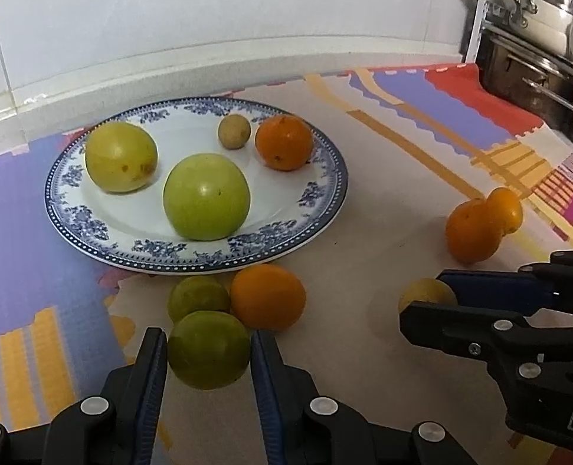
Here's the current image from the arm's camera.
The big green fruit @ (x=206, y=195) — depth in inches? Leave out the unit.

7.3

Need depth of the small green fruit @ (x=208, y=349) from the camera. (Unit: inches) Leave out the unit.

4.4

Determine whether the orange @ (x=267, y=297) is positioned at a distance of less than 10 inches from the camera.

Yes.

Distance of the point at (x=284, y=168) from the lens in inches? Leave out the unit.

10.3

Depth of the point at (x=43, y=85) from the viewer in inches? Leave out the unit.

9.9

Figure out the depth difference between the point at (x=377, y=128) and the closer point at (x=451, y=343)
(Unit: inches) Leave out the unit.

9.2

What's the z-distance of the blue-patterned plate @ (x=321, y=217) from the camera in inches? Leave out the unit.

8.6

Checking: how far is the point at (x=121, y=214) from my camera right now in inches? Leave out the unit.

8.4

